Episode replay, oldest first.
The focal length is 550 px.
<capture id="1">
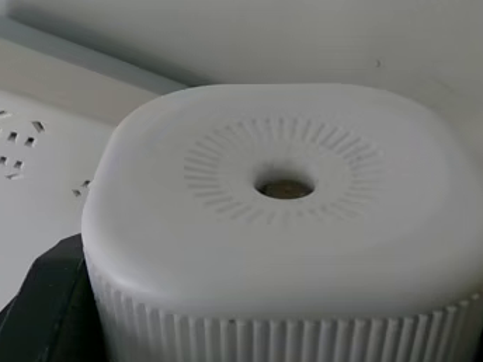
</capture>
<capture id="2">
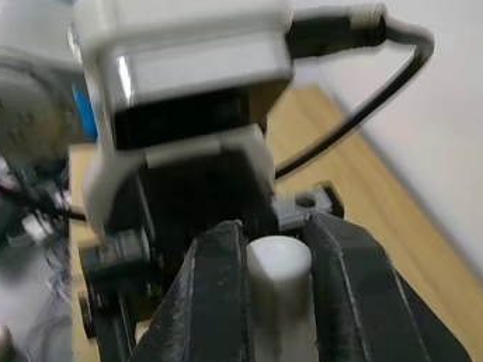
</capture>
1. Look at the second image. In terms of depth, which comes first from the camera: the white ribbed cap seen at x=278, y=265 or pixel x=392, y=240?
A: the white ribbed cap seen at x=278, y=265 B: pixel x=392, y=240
A
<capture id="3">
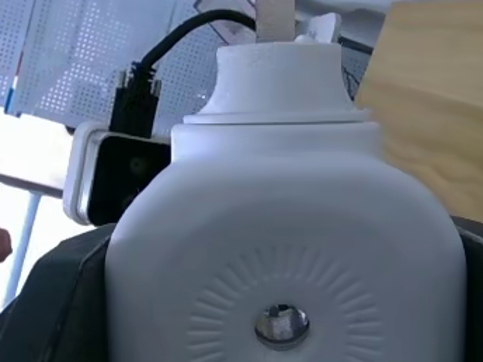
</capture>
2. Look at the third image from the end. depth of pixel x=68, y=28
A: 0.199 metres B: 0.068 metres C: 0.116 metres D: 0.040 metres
A
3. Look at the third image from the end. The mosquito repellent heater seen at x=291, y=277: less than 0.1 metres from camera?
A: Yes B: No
A
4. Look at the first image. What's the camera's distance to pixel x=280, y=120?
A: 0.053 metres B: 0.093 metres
B
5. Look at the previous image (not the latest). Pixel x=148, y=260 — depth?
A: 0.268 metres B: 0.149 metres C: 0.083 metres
B
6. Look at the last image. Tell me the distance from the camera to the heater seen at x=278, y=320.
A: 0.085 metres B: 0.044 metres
A
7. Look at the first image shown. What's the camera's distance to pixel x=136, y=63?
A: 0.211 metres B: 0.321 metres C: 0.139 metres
A
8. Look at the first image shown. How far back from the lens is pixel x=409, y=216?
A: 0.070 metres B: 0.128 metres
A
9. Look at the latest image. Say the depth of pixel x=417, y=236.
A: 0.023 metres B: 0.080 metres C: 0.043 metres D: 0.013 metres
B
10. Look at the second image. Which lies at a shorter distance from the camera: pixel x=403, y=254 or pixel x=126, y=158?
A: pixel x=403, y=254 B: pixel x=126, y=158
B
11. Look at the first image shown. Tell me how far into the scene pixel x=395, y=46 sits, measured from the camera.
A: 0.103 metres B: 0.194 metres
B
